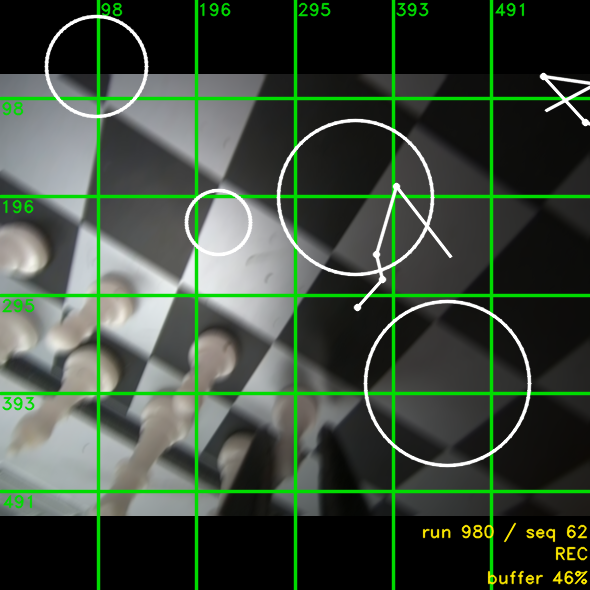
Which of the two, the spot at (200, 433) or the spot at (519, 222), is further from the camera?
The spot at (200, 433)
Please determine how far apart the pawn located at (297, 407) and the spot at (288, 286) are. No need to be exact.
About 4 cm
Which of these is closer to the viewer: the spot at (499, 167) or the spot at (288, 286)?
The spot at (499, 167)
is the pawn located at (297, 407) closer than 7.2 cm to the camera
No
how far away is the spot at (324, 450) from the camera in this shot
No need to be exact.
About 9 cm
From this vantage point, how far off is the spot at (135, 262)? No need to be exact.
About 10 cm
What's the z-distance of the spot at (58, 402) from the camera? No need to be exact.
About 10 cm
